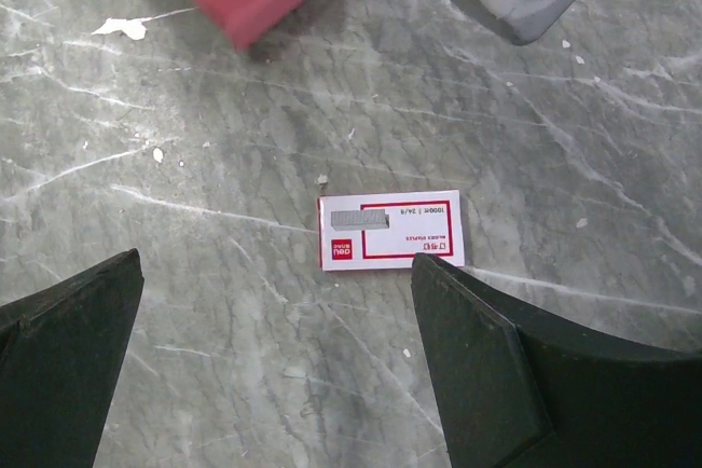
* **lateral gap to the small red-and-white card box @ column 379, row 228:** 5 centimetres right
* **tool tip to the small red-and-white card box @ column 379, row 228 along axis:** 6 centimetres
